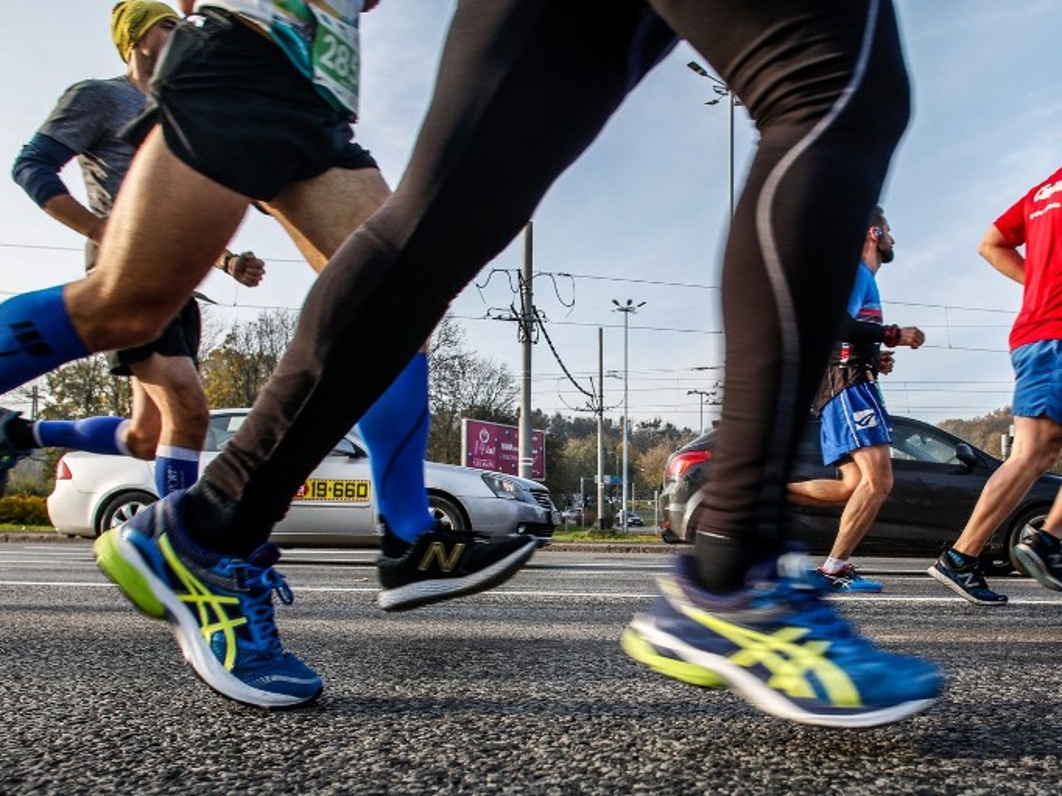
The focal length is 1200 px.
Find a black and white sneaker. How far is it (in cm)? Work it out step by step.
Position in the image: (446, 566)
Endpoints: (379, 580), (539, 542)
Span in pixels = √((539 − 379)² + (580 − 542)²) = 164 px
True span ≈ 30.1 cm
Distance from the camera = focal length × true span ÷ span in pixels = 1200 × 30.1 ÷ 164 = 220.2 cm
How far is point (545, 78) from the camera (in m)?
1.919
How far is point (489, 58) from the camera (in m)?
1.902
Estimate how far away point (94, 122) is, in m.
3.530
